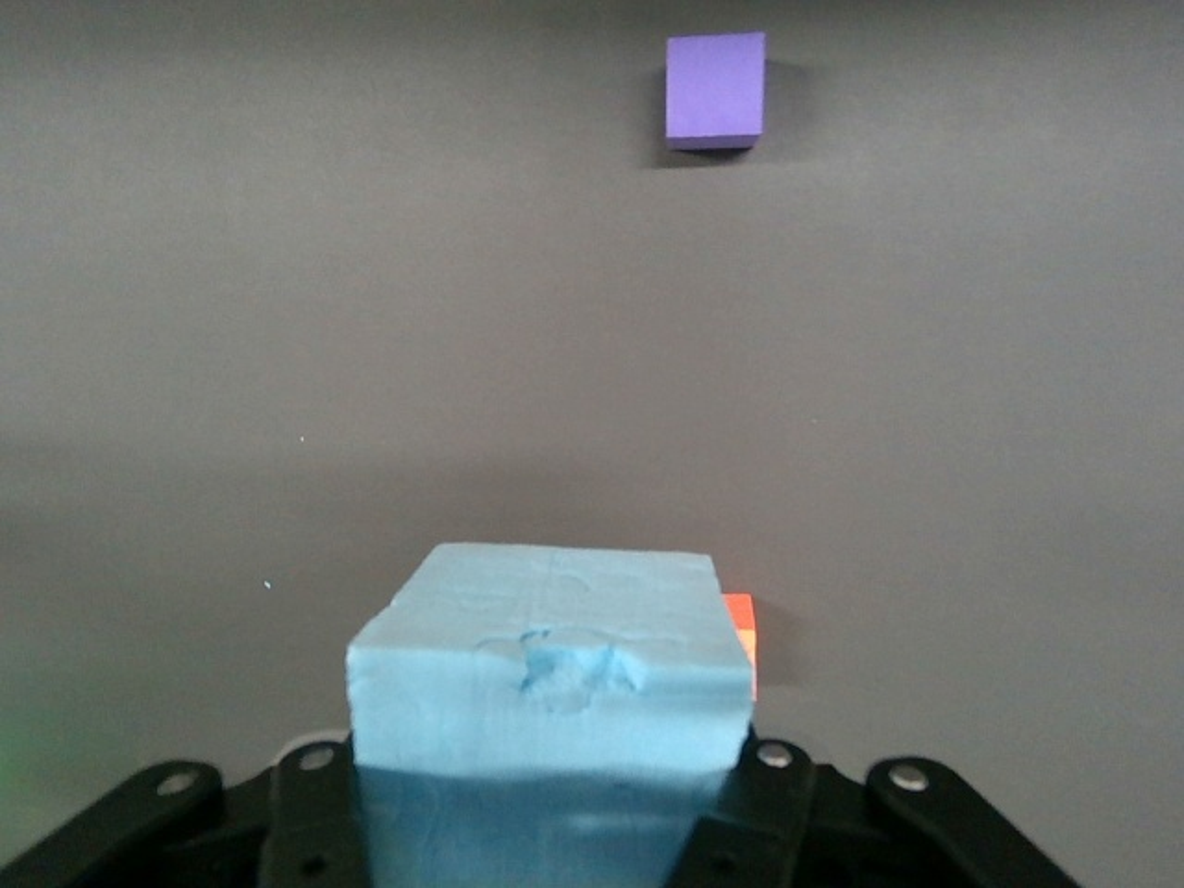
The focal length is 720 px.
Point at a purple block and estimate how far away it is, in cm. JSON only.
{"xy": [713, 69], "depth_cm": 45.5}
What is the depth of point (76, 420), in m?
0.643
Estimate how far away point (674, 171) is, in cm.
52.6
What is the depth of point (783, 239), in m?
0.529
